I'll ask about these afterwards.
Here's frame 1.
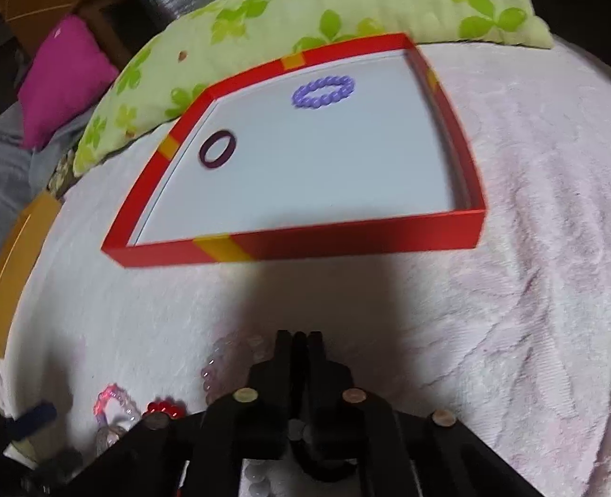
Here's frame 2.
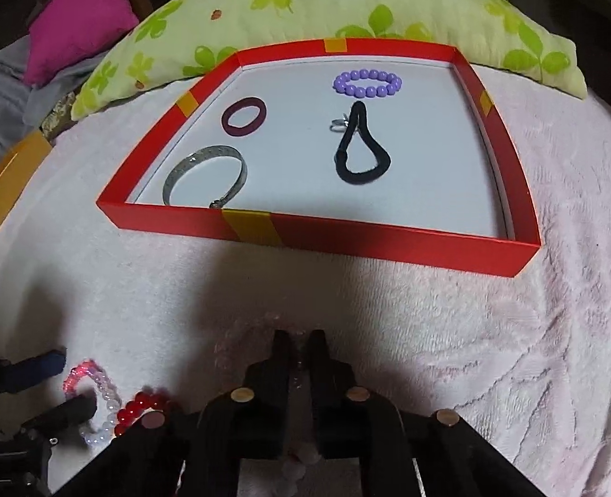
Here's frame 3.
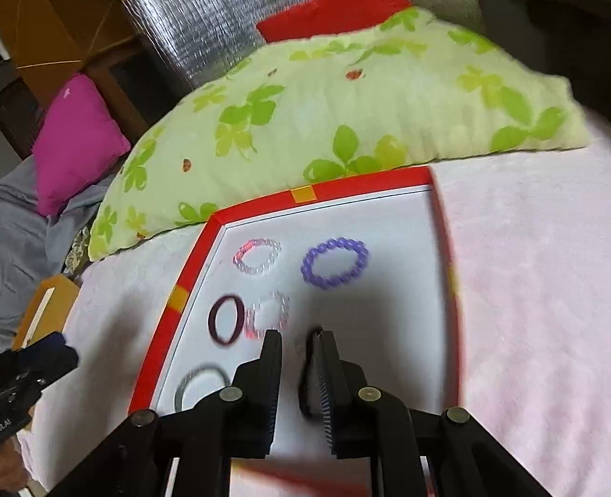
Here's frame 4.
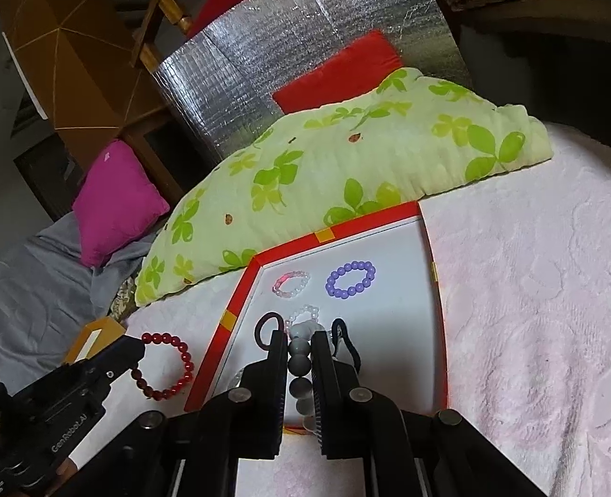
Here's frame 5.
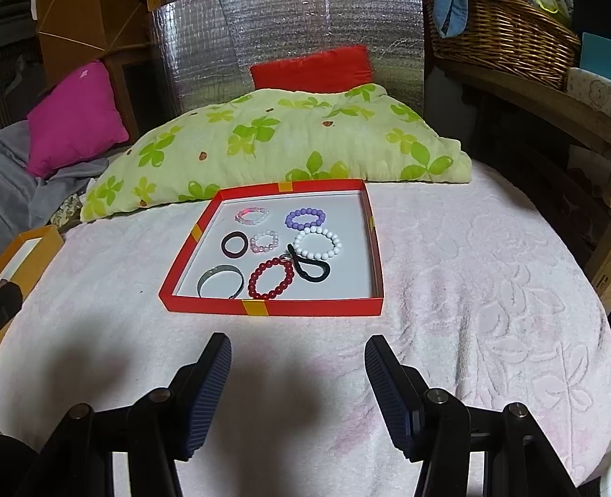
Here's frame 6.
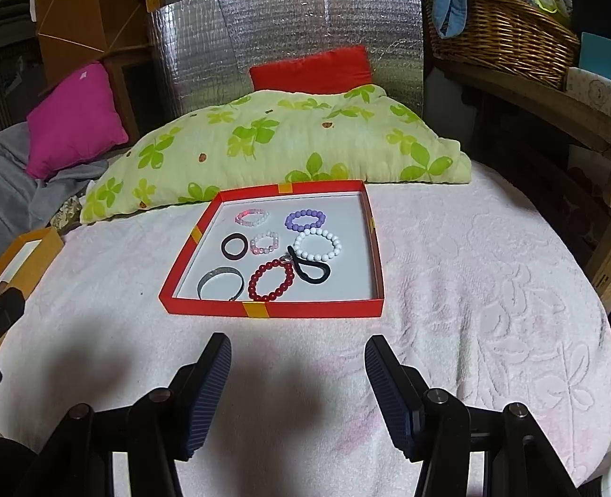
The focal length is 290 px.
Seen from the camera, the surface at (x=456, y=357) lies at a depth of 25.6 centimeters.
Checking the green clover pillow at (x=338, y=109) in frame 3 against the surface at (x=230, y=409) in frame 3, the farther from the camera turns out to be the green clover pillow at (x=338, y=109) in frame 3.
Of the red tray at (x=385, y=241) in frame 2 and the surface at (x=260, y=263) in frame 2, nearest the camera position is the red tray at (x=385, y=241) in frame 2.
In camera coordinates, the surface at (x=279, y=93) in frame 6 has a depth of 70.9 centimeters.
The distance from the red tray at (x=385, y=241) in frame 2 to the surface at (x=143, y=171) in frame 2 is 19.6 centimeters.
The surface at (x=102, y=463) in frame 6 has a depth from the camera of 4.7 centimeters.
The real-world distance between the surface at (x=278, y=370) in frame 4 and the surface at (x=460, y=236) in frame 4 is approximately 29.1 centimeters.
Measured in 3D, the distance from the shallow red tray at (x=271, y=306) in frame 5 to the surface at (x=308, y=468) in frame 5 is 17.2 centimeters.
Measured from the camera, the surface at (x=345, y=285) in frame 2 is 13.7 centimeters away.
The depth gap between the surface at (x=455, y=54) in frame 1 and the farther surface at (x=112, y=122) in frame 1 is 15.6 centimeters.
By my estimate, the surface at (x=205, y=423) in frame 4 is 6.3 centimeters from the camera.
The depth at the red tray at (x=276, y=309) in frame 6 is 30.8 centimeters.
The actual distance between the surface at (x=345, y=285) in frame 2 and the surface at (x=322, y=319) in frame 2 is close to 2.0 centimeters.
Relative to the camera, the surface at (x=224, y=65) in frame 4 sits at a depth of 83.8 centimeters.
